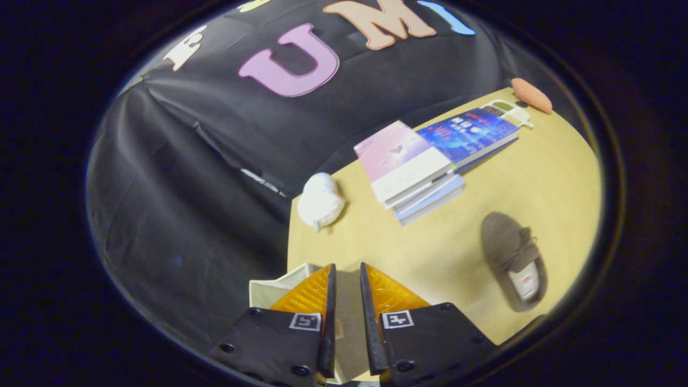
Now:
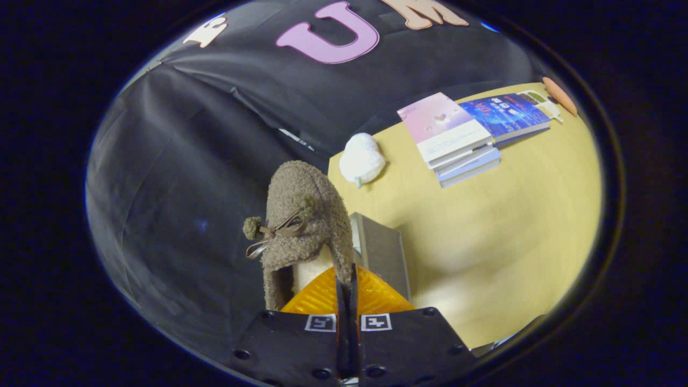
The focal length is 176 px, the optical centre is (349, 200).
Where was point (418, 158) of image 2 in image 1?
[375, 198]
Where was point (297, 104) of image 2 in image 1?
[258, 142]
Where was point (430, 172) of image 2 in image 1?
[389, 211]
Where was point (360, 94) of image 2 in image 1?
[319, 130]
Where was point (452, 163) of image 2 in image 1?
[410, 199]
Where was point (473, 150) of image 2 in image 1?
[432, 182]
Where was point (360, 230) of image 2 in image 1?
hidden
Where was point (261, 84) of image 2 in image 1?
[224, 120]
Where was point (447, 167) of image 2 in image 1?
[406, 204]
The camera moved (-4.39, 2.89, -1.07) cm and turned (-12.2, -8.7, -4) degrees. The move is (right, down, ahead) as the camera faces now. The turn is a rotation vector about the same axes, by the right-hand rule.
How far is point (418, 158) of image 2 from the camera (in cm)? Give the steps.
Match in image 1: (375, 198)
Lens distortion: too large to triangulate
Estimated depth ≈ 45.3 cm
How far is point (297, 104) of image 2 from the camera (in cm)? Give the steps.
Match in image 1: (258, 142)
Lens distortion: too large to triangulate
Estimated depth ≈ 61.0 cm
